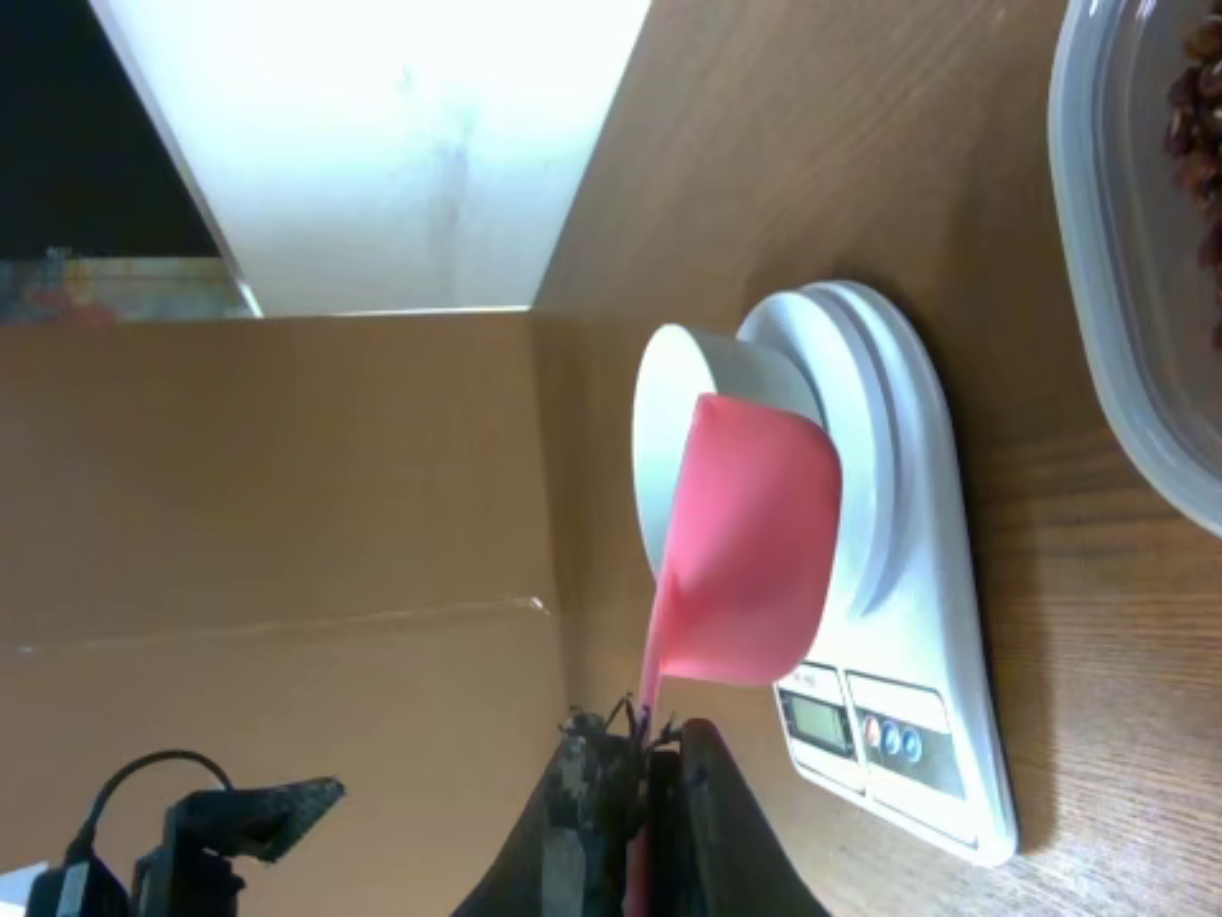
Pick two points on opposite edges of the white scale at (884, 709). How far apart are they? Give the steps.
Actual size: about 21.7 cm
Edge pixels: (818, 283), (907, 832)
Size in pixels = sqrt((907 - 818)^2 + (832 - 283)^2) = 556 px
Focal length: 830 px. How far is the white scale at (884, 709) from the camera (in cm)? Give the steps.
Distance from the camera = focal length * actual size / size in pixels = 830 * 21.7 / 556 = 32.4 cm
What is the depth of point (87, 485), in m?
1.018
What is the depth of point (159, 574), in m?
1.019
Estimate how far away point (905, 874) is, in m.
0.349
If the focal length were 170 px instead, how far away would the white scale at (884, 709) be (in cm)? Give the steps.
Distance from the camera = focal length * actual size / size in pixels = 170 * 21.7 / 556 = 6.6 cm
